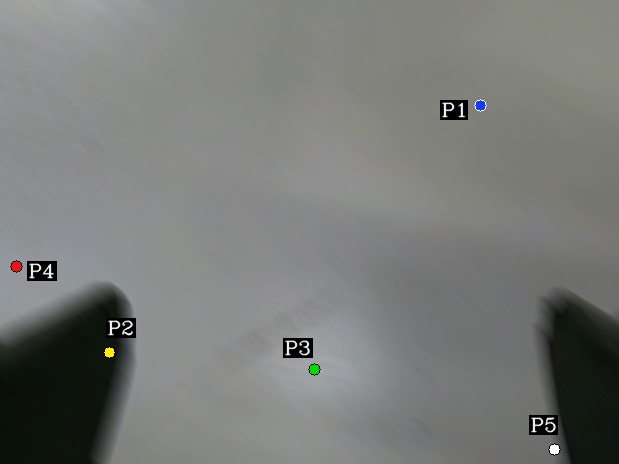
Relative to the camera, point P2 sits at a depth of 14.3 cm.
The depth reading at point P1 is 24.9 cm.
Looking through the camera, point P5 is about 28.5 cm away.
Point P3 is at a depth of 27.0 cm.
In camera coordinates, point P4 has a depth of 25.5 cm.
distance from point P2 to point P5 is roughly 20.3 cm
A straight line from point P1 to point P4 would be 16.4 cm long.
